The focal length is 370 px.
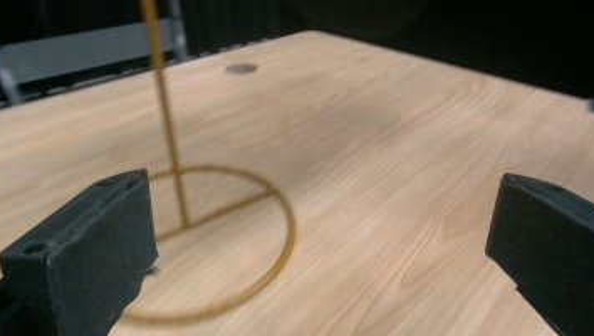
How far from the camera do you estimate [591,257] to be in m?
0.07

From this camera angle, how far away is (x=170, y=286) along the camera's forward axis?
22.6cm

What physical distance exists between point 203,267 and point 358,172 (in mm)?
165

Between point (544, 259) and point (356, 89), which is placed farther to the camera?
point (356, 89)

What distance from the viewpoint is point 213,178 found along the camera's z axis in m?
0.32

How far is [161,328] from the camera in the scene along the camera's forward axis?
0.20m

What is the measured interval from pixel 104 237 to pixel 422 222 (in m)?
0.25

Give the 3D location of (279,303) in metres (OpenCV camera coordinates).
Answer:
(-0.011, 0.082, 0.219)

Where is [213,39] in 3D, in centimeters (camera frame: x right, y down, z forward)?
(-56.8, -87.7, 248.7)

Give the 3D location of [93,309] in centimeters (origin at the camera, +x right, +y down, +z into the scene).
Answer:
(-3.8, 2.6, 6.5)

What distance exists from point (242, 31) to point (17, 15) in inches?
54.21

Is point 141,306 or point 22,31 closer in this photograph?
point 141,306

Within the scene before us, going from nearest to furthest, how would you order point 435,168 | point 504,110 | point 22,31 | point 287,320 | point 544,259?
point 544,259 < point 287,320 < point 435,168 < point 504,110 < point 22,31

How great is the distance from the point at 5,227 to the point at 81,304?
0.900ft

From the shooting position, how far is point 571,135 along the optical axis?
1.325 feet

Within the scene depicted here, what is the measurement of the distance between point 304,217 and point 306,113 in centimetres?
18.7

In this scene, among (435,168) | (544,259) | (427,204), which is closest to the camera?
(544,259)

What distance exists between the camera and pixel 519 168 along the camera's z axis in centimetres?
34.7

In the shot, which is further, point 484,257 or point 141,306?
point 484,257

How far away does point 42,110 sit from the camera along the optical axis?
17.11 inches

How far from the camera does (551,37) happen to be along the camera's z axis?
54.3cm

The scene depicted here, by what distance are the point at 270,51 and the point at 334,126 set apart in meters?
0.30

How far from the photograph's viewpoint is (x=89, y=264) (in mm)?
65
